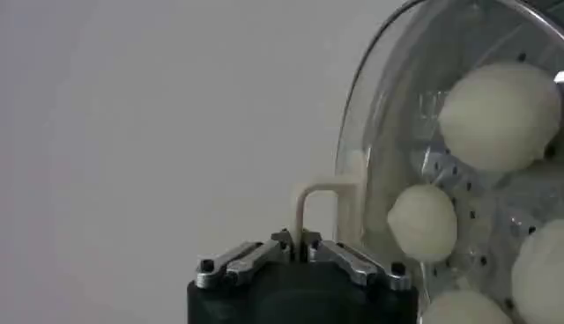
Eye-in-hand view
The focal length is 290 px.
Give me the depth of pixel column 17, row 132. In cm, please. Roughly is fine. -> Roughly 48 cm.
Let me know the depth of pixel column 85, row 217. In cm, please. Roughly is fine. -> Roughly 52 cm.
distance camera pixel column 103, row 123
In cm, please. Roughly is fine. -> Roughly 48 cm.
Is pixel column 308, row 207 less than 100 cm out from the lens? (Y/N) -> Y.
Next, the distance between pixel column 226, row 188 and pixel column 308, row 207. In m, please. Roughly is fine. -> Roughly 0.15 m.
